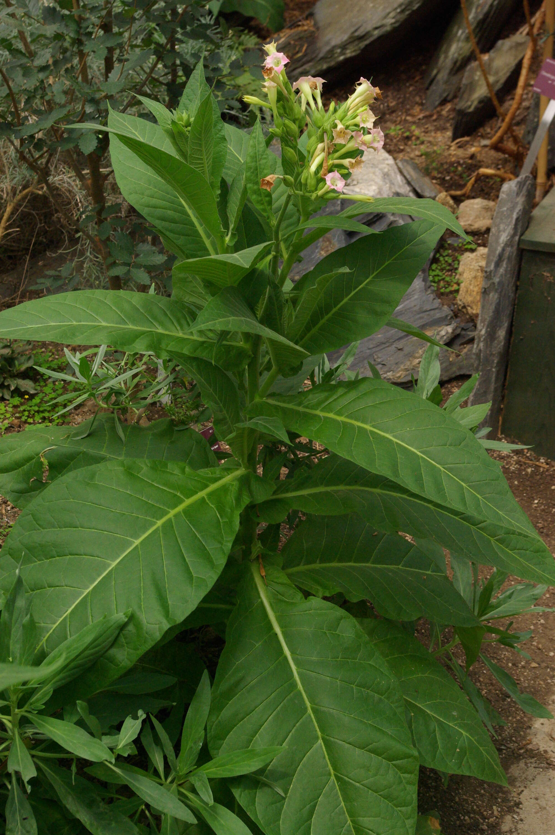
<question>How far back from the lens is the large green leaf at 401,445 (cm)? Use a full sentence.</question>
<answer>From the viewpoint of this photo, the large green leaf at 401,445 is 96.4 cm away.</answer>
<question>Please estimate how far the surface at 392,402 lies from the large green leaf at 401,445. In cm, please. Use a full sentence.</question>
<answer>The distance of the surface at 392,402 from the large green leaf at 401,445 is about 6.3 cm.</answer>
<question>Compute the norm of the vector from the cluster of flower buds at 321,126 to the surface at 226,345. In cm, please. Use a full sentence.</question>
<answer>Taking depth into account, the cluster of flower buds at 321,126 and the surface at 226,345 are 26.4 cm apart.</answer>
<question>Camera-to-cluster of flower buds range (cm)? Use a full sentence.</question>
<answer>The distance from the camera to the cluster of flower buds is 98.6 cm.</answer>
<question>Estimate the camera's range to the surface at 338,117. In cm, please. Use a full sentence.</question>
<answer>The surface at 338,117 is at a depth of 98.3 cm.</answer>
